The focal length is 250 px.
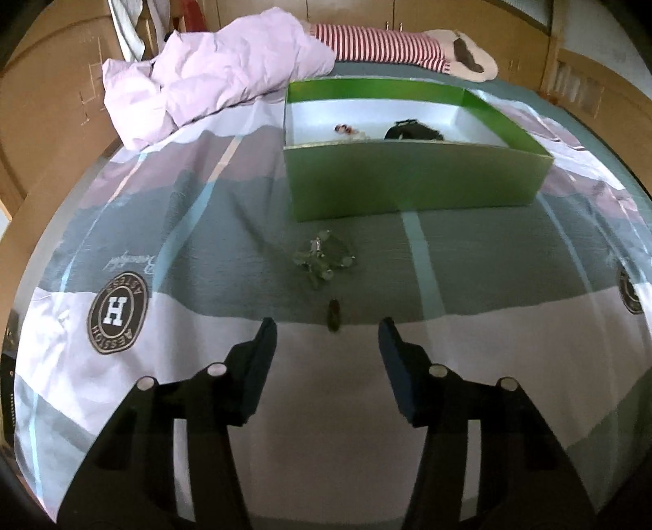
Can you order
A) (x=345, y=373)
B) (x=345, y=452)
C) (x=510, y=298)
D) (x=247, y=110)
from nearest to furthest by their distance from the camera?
(x=345, y=452) < (x=345, y=373) < (x=510, y=298) < (x=247, y=110)

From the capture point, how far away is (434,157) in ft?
0.55

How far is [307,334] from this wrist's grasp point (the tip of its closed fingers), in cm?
2.6

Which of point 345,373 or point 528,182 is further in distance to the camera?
point 528,182

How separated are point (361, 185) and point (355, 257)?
5.5cm

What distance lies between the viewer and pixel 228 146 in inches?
11.87

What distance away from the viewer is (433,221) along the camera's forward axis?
206 mm

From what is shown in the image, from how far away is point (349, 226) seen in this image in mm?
204

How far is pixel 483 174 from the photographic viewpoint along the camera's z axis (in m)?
0.18

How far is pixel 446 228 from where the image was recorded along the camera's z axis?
20.1 cm

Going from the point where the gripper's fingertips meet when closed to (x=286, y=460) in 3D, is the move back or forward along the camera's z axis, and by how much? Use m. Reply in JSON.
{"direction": "back", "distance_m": 0.027}

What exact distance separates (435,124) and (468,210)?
0.643 ft

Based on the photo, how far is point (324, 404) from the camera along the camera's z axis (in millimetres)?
125

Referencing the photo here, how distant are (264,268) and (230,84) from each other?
1.343 feet

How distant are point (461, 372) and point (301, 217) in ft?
0.55

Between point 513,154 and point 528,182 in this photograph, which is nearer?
point 513,154

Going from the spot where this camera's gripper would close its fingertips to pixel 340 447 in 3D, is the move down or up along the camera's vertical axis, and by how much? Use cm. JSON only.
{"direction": "down", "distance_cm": 6.9}

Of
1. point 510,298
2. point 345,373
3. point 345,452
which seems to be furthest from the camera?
point 510,298

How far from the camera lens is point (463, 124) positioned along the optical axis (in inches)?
12.23

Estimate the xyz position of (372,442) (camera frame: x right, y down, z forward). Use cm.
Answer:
(2.6, 10.2, 11.0)

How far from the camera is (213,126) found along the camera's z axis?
0.35 metres

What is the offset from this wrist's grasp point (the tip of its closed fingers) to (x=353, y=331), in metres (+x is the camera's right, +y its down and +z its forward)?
(0.017, 0.011, 0.021)

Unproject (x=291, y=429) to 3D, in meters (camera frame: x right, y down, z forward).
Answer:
(-0.019, 0.095, 0.116)

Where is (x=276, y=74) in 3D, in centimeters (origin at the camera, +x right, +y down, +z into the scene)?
(-10.4, -38.3, 41.2)

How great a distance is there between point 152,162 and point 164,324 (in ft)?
1.00

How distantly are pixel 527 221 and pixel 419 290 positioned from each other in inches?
6.70

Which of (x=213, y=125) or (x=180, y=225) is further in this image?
(x=213, y=125)
